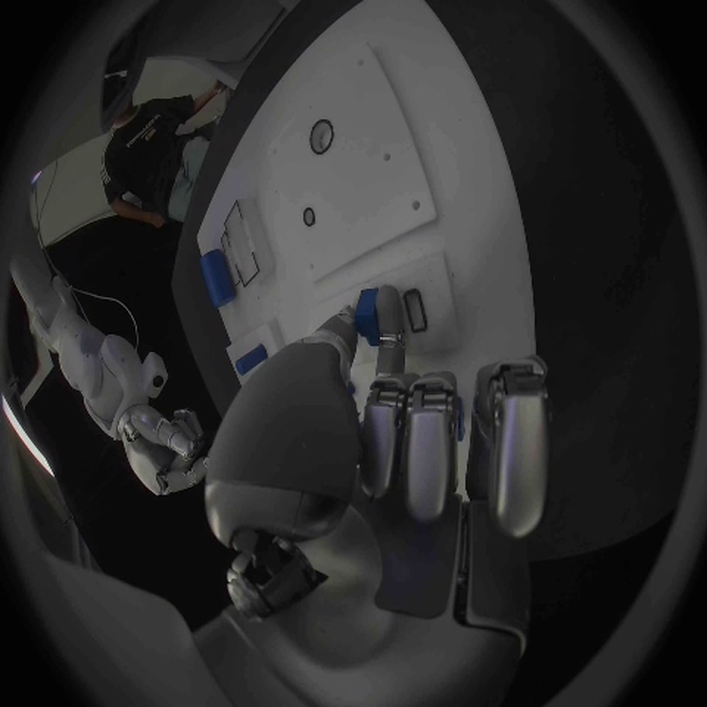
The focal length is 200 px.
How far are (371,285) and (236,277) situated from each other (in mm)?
175

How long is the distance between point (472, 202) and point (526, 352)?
86 millimetres

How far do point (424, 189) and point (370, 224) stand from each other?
0.040 meters

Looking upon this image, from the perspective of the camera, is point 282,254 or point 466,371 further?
point 282,254

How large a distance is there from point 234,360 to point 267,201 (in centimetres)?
20.4

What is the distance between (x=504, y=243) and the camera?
0.304 ft

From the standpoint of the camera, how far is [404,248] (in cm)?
12.5

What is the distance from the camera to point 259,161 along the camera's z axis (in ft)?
0.500

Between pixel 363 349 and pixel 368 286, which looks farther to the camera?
pixel 363 349

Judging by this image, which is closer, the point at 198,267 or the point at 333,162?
the point at 333,162

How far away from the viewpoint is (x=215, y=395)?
489 millimetres

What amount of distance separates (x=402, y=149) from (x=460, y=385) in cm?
13.6

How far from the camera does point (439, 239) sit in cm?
11.2

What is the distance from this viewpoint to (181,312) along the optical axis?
17.65 inches

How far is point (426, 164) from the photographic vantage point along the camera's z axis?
0.320 ft

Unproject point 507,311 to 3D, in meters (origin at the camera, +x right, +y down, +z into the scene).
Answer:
(0.097, -0.023, 0.105)

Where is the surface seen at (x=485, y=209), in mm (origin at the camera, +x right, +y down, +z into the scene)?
(77, -69, 91)

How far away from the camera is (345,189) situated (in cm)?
12.0

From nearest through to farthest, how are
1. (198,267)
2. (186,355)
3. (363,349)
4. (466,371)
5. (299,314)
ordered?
(466,371) < (363,349) < (299,314) < (198,267) < (186,355)

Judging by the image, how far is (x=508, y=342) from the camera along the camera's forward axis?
0.110 metres

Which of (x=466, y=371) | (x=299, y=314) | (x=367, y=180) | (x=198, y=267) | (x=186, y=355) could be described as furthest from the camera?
(x=186, y=355)

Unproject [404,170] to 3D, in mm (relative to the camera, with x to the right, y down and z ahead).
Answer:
(30, -90, 99)

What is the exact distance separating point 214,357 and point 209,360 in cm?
4.6
